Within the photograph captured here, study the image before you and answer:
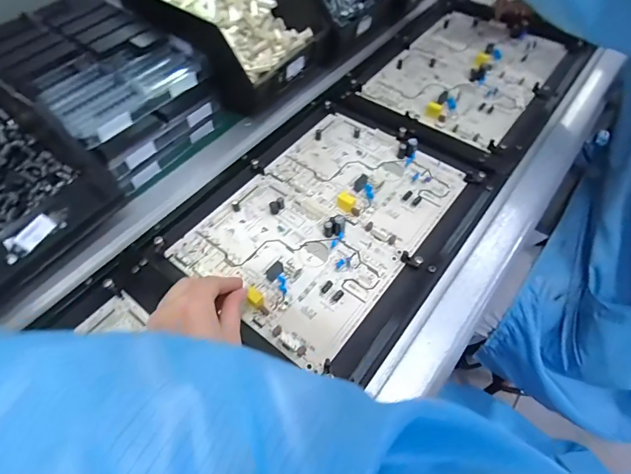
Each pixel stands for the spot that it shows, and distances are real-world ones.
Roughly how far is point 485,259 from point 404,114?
0.23 m

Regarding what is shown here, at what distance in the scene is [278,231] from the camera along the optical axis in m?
0.40

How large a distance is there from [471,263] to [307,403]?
0.26 meters

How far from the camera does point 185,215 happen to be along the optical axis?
41.5 centimetres

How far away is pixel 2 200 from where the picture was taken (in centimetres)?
36.7

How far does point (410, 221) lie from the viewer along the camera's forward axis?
404 millimetres

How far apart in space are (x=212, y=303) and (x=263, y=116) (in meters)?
0.30

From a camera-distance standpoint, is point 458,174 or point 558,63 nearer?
point 458,174

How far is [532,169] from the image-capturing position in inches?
16.73

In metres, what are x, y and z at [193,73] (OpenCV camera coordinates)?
(-0.135, -0.179, 0.417)

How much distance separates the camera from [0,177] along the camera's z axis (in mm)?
375

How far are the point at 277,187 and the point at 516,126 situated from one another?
0.31 meters

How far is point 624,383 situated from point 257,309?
537 millimetres

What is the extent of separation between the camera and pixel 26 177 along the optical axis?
0.39m

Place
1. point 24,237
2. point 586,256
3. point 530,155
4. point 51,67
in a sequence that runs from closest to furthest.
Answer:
point 24,237 < point 51,67 < point 530,155 < point 586,256

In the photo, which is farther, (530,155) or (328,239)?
(530,155)

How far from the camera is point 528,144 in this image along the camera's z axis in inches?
17.67

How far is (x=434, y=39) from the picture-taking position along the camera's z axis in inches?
23.78

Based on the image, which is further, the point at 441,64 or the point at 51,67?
the point at 441,64

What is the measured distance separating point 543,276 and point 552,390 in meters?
0.18

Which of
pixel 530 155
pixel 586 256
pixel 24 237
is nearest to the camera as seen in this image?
pixel 24 237

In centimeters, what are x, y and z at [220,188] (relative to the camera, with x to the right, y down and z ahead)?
(-11.0, -5.6, 43.7)

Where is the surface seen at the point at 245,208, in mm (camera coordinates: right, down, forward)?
(-78, -32, 420)
